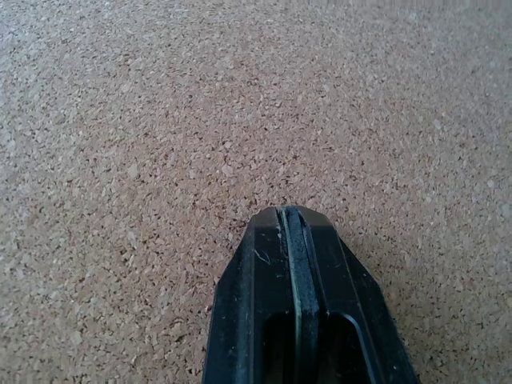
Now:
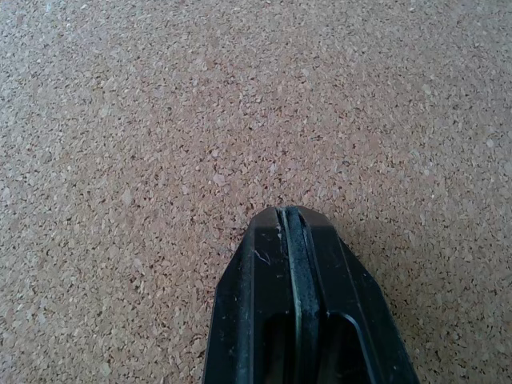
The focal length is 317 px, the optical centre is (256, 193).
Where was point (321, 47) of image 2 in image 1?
[344, 69]
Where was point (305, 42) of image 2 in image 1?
[329, 62]
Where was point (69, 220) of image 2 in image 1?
[69, 182]
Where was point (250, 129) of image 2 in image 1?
[266, 129]
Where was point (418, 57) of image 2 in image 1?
[432, 94]
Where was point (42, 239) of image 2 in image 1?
[38, 196]
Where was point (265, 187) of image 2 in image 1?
[271, 186]
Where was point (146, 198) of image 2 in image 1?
[151, 175]
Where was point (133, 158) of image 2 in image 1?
[146, 135]
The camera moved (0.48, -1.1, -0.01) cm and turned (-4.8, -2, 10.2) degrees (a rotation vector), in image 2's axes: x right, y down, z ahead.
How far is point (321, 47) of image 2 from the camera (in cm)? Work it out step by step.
Same point in image 1: (344, 69)
Lens distortion: small
Corrected for the turn = (344, 69) rotated by (4.8, 2, -10.2) degrees = (333, 20)
Parallax in y = 20 - 47 = -27 px
Pixels from centre = 20 - 193 = -173 px
Depth = (focal length * move down - pixels from centre * move ahead) / parallax = (317 * (-1.1) - (-173) * (-0.01)) / (-27) = (-348.7 - 1.73) / (-27) = -350.43 / (-27) = 13.0 cm
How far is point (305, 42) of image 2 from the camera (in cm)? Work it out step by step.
Same point in image 1: (329, 62)
Lens distortion: small
Corrected for the turn = (329, 62) rotated by (4.8, 2, -10.2) degrees = (316, 16)
Parallax in y = 16 - 42 = -26 px
Pixels from centre = 16 - 193 = -177 px
Depth = (focal length * move down - pixels from centre * move ahead) / parallax = (317 * (-1.1) - (-177) * (-0.01)) / (-26) = (-348.7 - 1.77) / (-26) = -350.47 / (-26) = 13.5 cm
